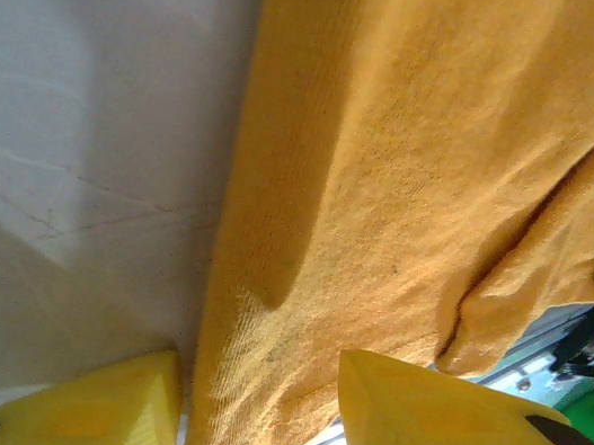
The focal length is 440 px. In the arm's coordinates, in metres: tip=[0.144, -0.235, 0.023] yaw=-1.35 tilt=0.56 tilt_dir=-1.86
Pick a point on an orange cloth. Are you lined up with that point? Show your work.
Orange cloth: at (426, 187)
Spot straight below the gripper: (259, 372)
Gap right in the picture ≈ 0.044 m
Gap up in the picture ≈ 0.028 m
Picture right, in the arm's axes = (cos(yaw), sin(yaw)) = (cos(-1.35), sin(-1.35)) = (0.219, -0.976)
Picture up, in the arm's axes = (-sin(yaw), cos(yaw)) = (0.976, 0.219)
Move = gap right × picture right + gap up × picture up = 0.044 × (0.219, -0.976) + 0.028 × (0.976, 0.219) = (0.037, -0.037) m
New position = tip + move = (0.144, -0.235) + (0.037, -0.037) = (0.181, -0.272) m
Length of the move = √(0.037² + (-0.037)²) = 0.052 m
Lined up (within 0.02 m)? 0.052 ≥ 0.02, so no
